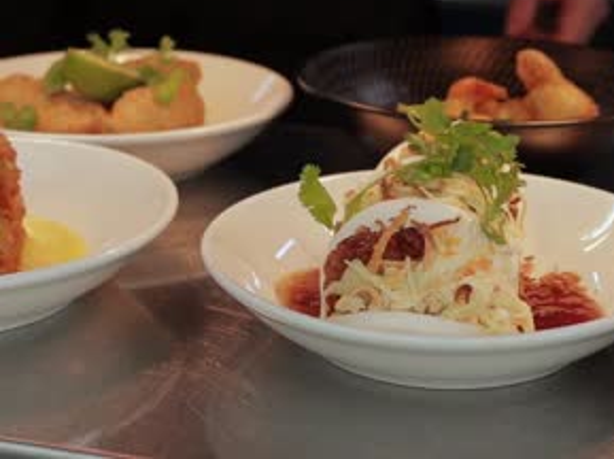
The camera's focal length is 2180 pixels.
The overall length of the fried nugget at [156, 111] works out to 0.05 m.
